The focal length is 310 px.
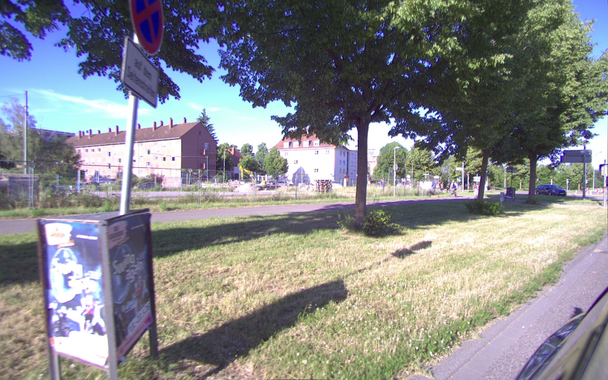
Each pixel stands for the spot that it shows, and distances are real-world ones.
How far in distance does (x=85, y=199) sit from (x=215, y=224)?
7.68 m

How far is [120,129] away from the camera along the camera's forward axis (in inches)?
3070

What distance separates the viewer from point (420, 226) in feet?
34.9

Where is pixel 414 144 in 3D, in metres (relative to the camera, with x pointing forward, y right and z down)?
(17.61, 6.45, -2.23)

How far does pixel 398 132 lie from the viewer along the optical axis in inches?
483

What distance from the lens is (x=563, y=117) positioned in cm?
1982

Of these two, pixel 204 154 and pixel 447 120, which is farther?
pixel 204 154

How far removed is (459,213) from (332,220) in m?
7.15

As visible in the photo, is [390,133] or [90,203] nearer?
[390,133]

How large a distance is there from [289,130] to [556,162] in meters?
21.7

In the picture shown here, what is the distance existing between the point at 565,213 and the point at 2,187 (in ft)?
85.1

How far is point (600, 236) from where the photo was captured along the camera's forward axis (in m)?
8.43

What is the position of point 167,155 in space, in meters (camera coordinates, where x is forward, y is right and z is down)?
(62.32, -26.24, -5.98)

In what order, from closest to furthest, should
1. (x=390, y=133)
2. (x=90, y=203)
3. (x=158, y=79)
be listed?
(x=158, y=79) < (x=390, y=133) < (x=90, y=203)

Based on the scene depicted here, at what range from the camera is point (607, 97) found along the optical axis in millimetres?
20647

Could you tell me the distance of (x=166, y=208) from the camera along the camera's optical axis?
14.5 m

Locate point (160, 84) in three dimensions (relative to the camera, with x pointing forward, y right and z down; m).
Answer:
(2.53, -1.13, -0.79)

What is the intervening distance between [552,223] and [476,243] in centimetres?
601

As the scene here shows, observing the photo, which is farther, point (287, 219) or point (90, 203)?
point (90, 203)

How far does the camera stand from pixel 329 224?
1090cm

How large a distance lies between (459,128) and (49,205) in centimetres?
1762

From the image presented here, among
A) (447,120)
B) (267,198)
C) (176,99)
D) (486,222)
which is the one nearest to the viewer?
(176,99)

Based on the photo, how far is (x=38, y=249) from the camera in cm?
654
